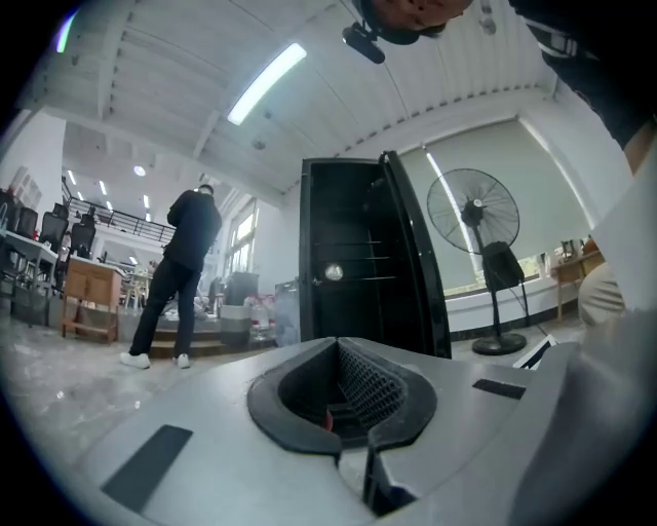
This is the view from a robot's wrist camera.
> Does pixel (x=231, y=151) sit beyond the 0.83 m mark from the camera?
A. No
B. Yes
B
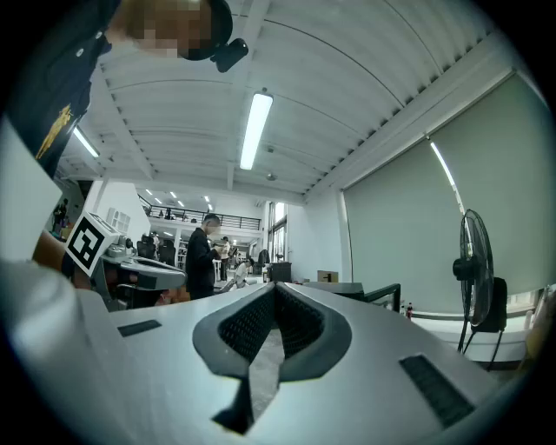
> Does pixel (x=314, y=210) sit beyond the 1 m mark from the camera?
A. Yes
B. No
A
